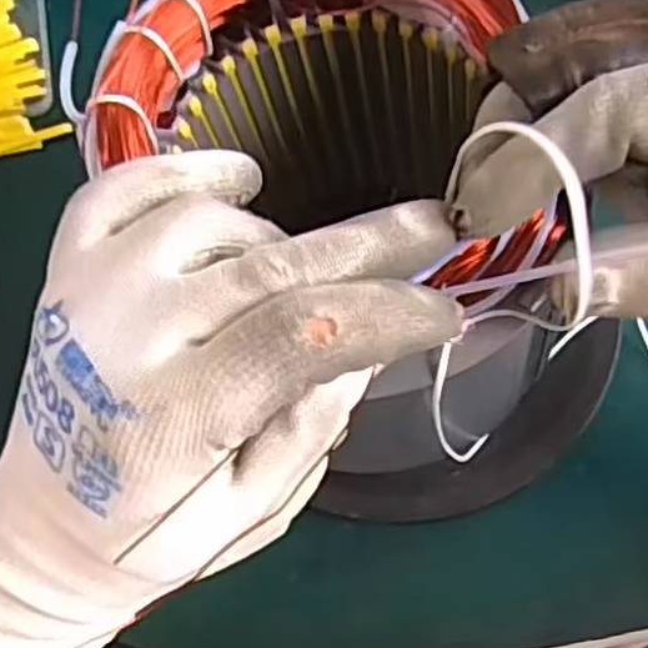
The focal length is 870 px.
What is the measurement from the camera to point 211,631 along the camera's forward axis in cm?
36.5

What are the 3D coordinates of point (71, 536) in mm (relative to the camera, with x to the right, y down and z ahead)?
(-61, 53, 224)

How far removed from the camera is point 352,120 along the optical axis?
322 millimetres

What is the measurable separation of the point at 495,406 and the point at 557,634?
10.7 centimetres

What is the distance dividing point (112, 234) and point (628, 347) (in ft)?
0.794

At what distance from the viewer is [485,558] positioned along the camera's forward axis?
370 mm

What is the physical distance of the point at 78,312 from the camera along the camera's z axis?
22.4 cm

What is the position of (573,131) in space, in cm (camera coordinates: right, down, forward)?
(6.0, -4.6, 20.4)

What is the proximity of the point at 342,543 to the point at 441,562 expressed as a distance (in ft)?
0.143

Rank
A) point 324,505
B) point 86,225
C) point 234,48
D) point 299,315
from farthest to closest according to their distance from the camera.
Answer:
point 324,505 → point 234,48 → point 86,225 → point 299,315

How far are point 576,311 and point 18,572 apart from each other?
0.515ft

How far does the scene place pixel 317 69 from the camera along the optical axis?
1.030 ft

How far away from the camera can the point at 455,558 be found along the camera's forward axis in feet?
1.216

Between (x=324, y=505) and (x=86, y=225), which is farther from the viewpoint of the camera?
(x=324, y=505)

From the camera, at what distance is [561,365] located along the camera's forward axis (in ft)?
1.245

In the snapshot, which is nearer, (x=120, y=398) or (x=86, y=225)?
(x=120, y=398)

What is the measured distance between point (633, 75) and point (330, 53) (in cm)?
13.3

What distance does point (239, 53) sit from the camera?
30.3 cm

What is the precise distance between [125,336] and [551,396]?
0.222 metres

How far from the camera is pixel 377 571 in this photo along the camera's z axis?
0.370 m

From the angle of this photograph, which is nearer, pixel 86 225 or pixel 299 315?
pixel 299 315

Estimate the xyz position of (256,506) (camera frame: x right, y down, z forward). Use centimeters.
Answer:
(-1.7, 4.8, 23.1)

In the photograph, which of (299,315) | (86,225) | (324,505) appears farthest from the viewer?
(324,505)
